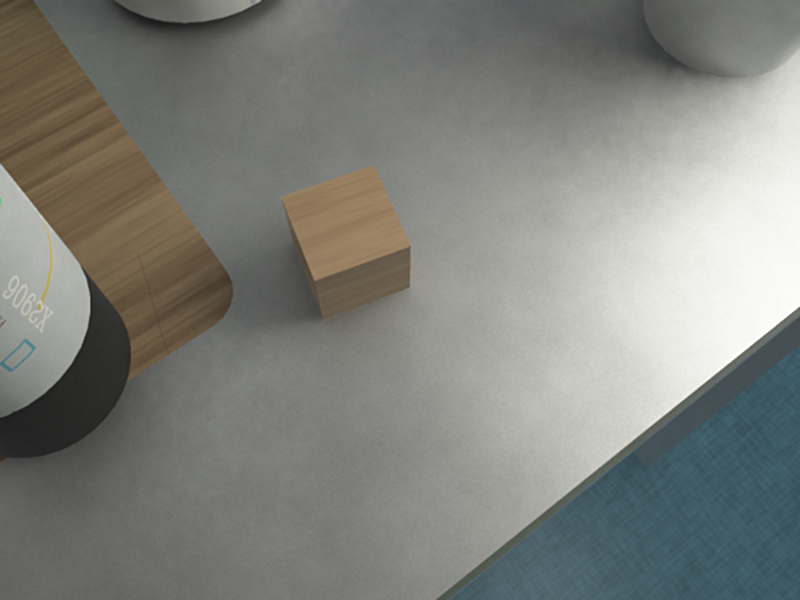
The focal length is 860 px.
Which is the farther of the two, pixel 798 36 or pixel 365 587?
pixel 798 36

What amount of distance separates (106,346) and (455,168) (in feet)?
0.43

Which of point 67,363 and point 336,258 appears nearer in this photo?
point 67,363

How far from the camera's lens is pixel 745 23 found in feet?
0.94

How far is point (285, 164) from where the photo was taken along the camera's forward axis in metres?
0.30

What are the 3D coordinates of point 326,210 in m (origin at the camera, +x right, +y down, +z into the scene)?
(-0.022, -0.027, 0.262)

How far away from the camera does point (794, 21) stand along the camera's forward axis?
28.3 cm

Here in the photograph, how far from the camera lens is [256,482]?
26.0cm

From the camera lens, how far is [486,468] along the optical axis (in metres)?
0.26

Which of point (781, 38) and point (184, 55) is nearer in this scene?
point (781, 38)

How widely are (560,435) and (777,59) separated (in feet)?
0.53

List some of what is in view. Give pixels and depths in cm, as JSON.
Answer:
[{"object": "block", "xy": [348, 241], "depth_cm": 25.8}]

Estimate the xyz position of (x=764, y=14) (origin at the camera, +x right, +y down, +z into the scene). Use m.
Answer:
(0.119, -0.093, 0.279)

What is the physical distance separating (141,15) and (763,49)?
227 millimetres

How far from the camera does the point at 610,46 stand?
32.5cm

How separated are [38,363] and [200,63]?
148 millimetres

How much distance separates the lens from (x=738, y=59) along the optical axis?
0.31 meters

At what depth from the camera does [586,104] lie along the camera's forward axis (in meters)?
0.31
